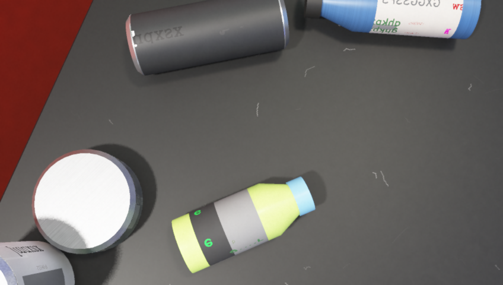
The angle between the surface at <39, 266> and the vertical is 0 deg.
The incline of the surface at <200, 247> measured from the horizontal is 17 deg.
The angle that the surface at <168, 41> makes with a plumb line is 64 deg.
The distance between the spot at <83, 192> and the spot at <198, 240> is 4.1 inches.
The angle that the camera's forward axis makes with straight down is 10 deg.
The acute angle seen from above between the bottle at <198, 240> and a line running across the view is 23 deg.
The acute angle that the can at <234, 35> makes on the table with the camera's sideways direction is 11 deg.
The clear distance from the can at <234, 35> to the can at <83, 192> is 2.9 inches.
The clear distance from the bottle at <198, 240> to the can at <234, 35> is 4.4 inches.
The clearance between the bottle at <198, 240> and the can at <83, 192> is 1.2 inches.
